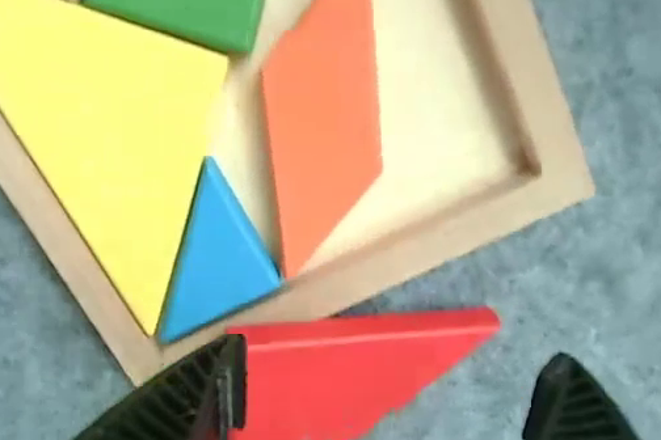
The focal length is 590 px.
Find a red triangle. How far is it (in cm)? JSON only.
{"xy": [325, 377], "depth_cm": 14.3}
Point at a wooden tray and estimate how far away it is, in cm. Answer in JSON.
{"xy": [502, 166], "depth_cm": 13.9}
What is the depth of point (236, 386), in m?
0.114
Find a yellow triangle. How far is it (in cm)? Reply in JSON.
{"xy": [106, 98], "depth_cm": 12.7}
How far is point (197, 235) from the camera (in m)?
0.137
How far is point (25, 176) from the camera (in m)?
0.132
